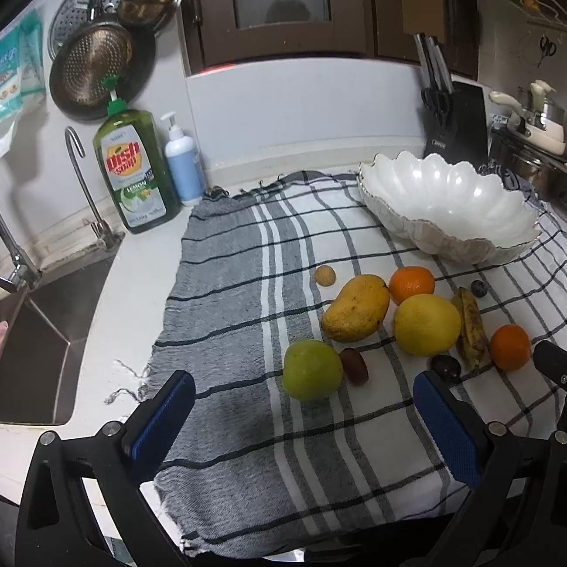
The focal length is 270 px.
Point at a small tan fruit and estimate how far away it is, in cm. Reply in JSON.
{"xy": [324, 275], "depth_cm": 28.5}
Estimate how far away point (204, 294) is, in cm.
29.6
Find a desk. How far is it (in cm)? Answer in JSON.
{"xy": [132, 278], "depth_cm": 33.8}
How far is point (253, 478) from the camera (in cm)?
16.5
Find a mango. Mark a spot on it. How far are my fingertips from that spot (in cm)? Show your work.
Where the fingertips would meet: at (303, 366), depth ~ 13.1 cm
Mango: at (356, 312), depth ~ 22.8 cm
Forward = object depth - fingertip depth = 22.8 - 13.1 = 9.7 cm
Right of the fingertips ~ 4.5 cm
Down from the fingertips ~ -2.1 cm
Straight-line distance = sqrt(forward**2 + right**2 + down**2) = sqrt(9.7**2 + 4.5**2 + (-2.1)**2) = 10.9 cm
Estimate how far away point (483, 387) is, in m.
0.20
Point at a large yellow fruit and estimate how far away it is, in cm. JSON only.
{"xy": [427, 324], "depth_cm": 19.6}
